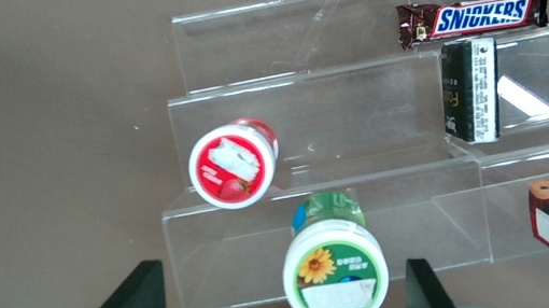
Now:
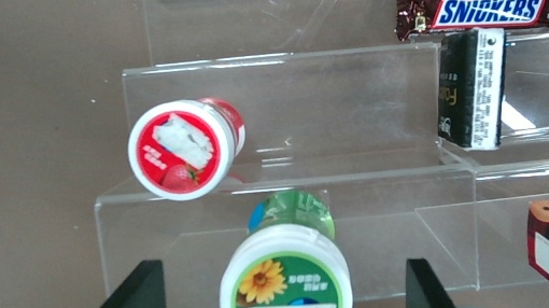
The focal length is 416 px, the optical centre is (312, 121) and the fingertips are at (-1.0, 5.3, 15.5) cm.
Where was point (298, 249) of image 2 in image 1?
[342, 238]
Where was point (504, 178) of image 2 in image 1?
[506, 164]
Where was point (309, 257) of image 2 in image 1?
[351, 244]
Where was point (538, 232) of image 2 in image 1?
[538, 208]
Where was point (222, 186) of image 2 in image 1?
[267, 194]
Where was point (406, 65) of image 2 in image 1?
[412, 73]
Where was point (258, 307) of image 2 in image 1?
[315, 286]
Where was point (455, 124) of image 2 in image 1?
[459, 122]
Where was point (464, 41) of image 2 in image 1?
[460, 51]
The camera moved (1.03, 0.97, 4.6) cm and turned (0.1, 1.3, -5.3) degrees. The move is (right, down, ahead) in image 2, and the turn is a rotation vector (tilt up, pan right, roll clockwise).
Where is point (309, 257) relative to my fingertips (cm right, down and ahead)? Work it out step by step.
In image 1: (351, 244)
Lens distortion: small
Corrected for the turn = (351, 244) rotated by (-0.1, -1.3, 5.3) degrees = (330, 247)
Disparity in x = 330 - 309 = 21 px
Pixels from centre = 330 - 312 = 18 px
Depth = (focal length × move right - pixels from centre × move ahead) / disparity = (416 × 1.03 - 18 × 4.6) / 21 = (428.48 - 82.8) / 21 = 345.68 / 21 = 16.5 cm
Right of the camera = (x - centre x) × depth / focal length = (309 - 312) × 16.5 / 416 = -0.1 cm
Down from the camera = (y - centre y) × depth / focal length = (257 - 121) × 16.5 / 416 = 5.4 cm
From the fingertips = (right, down, depth) - fingertips = (-0.1, 5.4, 16.5) - (-1.0, 5.3, 15.5) = (0.9, 0.1, 1.0) cm
Would the fingertips close on that exact spot? maybe
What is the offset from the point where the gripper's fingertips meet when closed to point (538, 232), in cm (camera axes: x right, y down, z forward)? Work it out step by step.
In image 1: (538, 208)
Lens distortion: small
Corrected for the turn = (538, 208) rotated by (-0.1, -1.3, 5.3) degrees = (517, 228)
Disparity in x = 517 - 538 = -21 px
Pixels from centre = 517 - 312 = 205 px
Depth = (focal length × move right - pixels from centre × move ahead) / disparity = (416 × 1.03 - 205 × 4.6) / (-21) = (428.48 - 943) / (-21) = -514.52 / (-21) = 24.5 cm
Right of the camera = (x - centre x) × depth / focal length = (538 - 312) × 24.5 / 416 = 13.3 cm
Down from the camera = (y - centre y) × depth / focal length = (232 - 121) × 24.5 / 416 = 6.5 cm
From the fingertips = (right, down, depth) - fingertips = (13.3, 6.5, 24.5) - (-1.0, 5.3, 15.5) = (14.3, 1.2, 9.0) cm
Would the fingertips close on that exact spot? no
